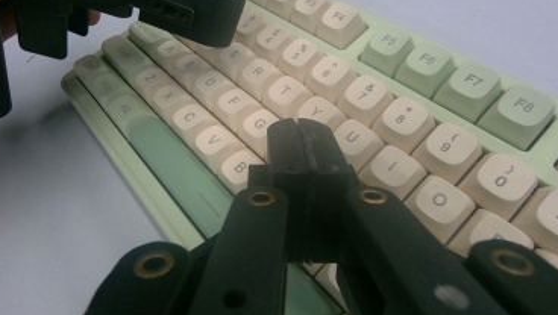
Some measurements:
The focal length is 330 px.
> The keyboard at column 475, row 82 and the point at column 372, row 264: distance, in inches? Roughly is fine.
4
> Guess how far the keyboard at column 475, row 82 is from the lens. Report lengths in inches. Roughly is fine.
5
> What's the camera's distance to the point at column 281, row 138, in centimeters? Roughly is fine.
10
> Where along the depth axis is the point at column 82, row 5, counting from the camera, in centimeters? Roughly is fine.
12
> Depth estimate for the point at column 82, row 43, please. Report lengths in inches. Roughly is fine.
9
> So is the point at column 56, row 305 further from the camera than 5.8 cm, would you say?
yes
